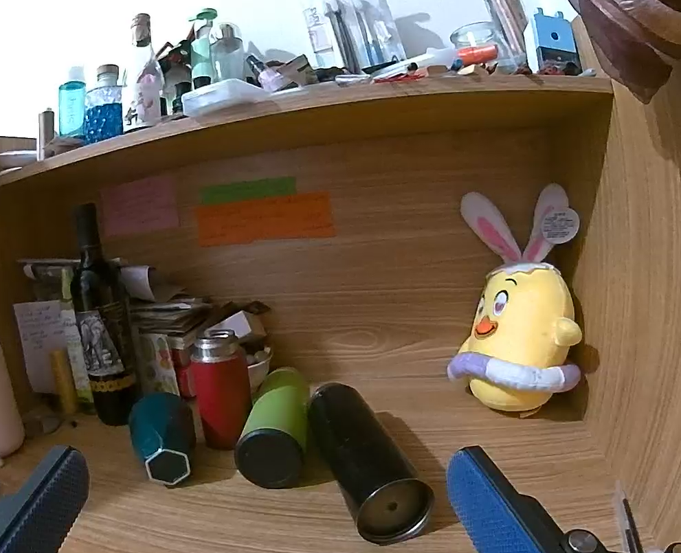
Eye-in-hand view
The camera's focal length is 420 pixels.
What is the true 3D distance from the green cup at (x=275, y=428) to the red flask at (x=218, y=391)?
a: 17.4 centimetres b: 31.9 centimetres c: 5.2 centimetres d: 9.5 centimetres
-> d
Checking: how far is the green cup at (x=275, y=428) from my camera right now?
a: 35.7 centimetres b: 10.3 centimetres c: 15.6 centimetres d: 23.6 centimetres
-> a
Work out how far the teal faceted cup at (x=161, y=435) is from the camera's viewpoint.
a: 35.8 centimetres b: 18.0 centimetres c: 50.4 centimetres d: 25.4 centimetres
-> a
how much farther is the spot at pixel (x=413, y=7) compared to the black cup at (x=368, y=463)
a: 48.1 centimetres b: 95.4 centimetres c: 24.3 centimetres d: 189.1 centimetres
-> c
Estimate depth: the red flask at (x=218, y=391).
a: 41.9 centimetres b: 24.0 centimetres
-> a
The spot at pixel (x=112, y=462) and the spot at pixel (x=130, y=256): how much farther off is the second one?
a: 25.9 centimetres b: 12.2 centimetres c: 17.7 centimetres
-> a
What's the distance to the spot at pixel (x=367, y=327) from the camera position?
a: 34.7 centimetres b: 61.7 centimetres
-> b
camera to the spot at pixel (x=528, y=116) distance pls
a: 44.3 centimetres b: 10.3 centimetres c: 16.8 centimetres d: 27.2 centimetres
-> a
